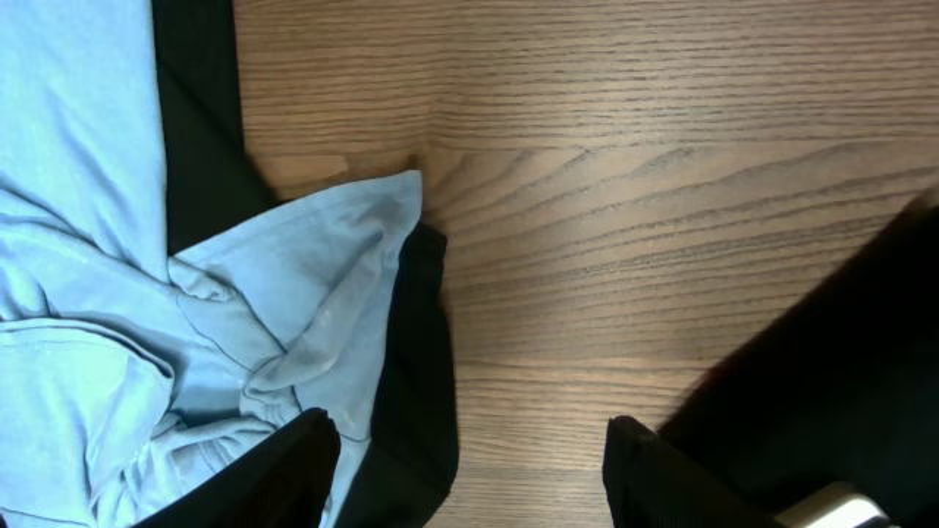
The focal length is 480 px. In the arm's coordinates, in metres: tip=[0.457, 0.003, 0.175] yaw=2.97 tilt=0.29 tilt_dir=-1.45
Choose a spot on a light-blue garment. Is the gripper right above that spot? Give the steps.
Light-blue garment: pixel (170, 352)
Spot straight below the gripper: (496, 268)
Offset right in the picture: about -0.191 m
Offset up in the picture: about -0.052 m
Picture right, in the arm's axes = (cos(yaw), sin(yaw)) = (cos(2.97), sin(2.97)) = (-0.985, 0.171)
Picture up, in the arm's axes = (-sin(yaw), cos(yaw)) = (-0.171, -0.985)
Move = offset right * picture right + offset up * picture up = -0.191 * (-0.985, 0.171) + (-0.052) * (-0.171, -0.985) = (0.197, 0.019) m
Goal = tip + move = (0.457, 0.003) + (0.197, 0.019) = (0.654, 0.022) m
Distance to move = sqrt(0.197^2 + 0.019^2) = 0.198 m
Lined up (within 0.02 m)? 0.198 >= 0.02, so no
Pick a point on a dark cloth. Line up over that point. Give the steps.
Dark cloth: pixel (810, 415)
Spot straight below the gripper: (496, 268)
Offset right in the picture: about 0.167 m
Offset up in the picture: about -0.069 m
Picture right, in the arm's axes = (cos(yaw), sin(yaw)) = (cos(2.97), sin(2.97)) = (-0.985, 0.171)
Picture up, in the arm's axes = (-sin(yaw), cos(yaw)) = (-0.171, -0.985)
Move = offset right * picture right + offset up * picture up = 0.167 * (-0.985, 0.171) + (-0.069) * (-0.171, -0.985) = (-0.153, 0.097) m
Goal = tip + move = (0.457, 0.003) + (-0.153, 0.097) = (0.304, 0.100) m
Distance to move = sqrt((-0.153)^2 + 0.097^2) = 0.181 m
Lined up to begin with (within 0.02 m)? 0.181 >= 0.02, so no
